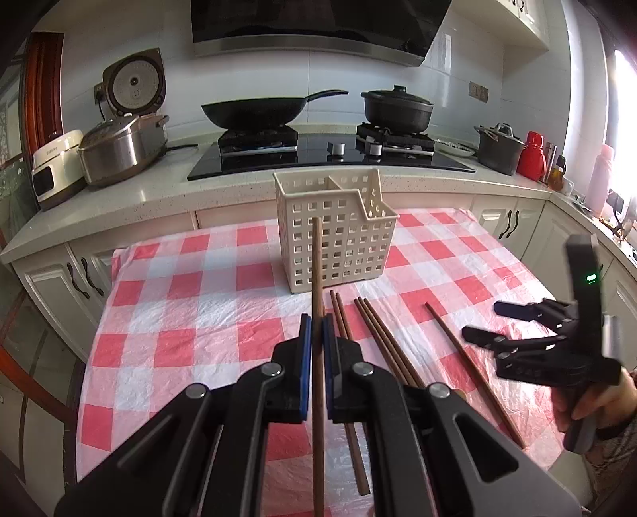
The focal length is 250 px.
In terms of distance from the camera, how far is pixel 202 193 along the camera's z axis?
407 mm

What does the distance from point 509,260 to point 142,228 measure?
31.28 inches

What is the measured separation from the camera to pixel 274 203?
0.478m

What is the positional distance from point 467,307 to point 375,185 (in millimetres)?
232

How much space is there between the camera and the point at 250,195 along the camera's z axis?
43.7 cm

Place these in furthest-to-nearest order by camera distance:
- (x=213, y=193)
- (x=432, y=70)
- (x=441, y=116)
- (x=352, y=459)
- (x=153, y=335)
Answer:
(x=441, y=116) > (x=432, y=70) > (x=213, y=193) > (x=153, y=335) > (x=352, y=459)

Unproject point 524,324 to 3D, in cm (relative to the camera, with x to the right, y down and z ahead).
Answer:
(33.7, 10.3, 28.6)

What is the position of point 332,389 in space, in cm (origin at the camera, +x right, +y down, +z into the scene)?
(0.4, 3.9, 6.9)

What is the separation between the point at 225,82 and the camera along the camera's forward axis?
0.717 metres

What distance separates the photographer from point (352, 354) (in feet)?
0.279

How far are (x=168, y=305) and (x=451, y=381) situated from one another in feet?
1.279

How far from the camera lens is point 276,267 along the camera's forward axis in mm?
386

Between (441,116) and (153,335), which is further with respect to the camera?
(441,116)

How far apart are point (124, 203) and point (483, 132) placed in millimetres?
1151

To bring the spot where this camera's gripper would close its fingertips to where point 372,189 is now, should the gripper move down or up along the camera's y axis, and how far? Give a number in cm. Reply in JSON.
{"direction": "up", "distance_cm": 14.2}

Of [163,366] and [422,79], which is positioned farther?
[422,79]

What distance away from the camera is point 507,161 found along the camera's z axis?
690 mm

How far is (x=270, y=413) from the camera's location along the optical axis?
0.061 m

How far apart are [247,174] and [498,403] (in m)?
0.563

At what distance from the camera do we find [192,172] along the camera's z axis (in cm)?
46.9

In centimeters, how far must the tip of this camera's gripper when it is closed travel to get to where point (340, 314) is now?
18.5

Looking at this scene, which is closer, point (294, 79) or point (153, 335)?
point (153, 335)

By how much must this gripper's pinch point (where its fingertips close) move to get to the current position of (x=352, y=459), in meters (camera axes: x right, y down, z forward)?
(0.032, 0.147, 0.039)

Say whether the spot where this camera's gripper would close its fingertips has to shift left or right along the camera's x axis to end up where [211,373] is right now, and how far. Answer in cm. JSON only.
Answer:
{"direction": "left", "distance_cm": 11.8}

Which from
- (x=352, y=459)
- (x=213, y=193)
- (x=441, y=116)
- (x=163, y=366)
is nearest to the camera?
(x=352, y=459)

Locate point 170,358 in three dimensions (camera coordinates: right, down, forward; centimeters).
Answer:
(-17.8, 11.7, 24.3)

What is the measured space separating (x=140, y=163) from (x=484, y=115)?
1.707 m
